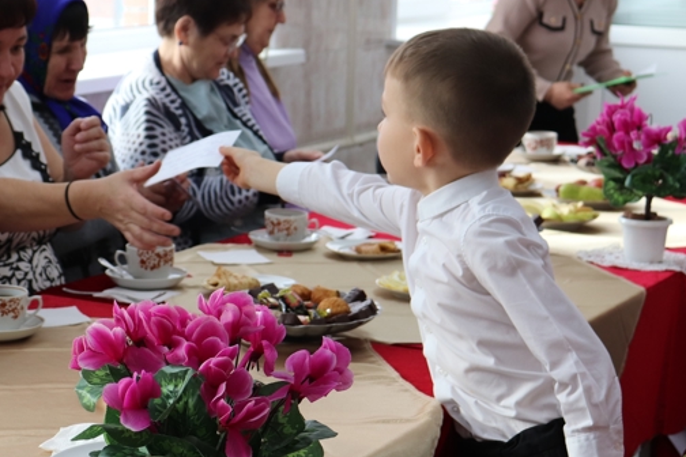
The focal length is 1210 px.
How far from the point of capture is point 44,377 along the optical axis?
187cm

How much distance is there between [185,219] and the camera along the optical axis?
3.43 metres

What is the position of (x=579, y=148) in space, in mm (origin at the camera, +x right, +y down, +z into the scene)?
(867, -293, 4551)

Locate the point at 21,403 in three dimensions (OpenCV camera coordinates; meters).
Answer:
(-0.47, 0.26, 1.75)

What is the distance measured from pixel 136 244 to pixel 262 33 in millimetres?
1804

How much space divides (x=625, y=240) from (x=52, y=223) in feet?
4.26

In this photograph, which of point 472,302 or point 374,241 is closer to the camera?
point 472,302

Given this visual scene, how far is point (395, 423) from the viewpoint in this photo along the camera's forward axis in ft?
5.67

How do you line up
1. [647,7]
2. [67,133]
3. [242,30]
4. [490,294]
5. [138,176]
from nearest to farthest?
[490,294], [138,176], [67,133], [242,30], [647,7]

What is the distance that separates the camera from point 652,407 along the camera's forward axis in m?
2.68

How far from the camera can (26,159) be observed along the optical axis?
2.75 metres

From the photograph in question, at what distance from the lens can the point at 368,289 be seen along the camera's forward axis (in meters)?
2.54

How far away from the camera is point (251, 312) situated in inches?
45.2

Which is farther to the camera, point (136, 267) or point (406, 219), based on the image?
point (136, 267)

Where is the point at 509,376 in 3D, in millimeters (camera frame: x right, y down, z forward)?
(243, 216, 1797)

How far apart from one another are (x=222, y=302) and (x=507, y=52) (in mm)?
810

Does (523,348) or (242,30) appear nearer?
(523,348)

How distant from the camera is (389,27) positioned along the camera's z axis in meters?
6.57

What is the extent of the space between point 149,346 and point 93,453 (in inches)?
4.3

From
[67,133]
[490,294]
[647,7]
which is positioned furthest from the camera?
[647,7]

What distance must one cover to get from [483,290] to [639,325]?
88 cm

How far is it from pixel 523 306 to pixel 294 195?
66cm

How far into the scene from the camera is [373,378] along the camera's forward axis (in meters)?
1.93
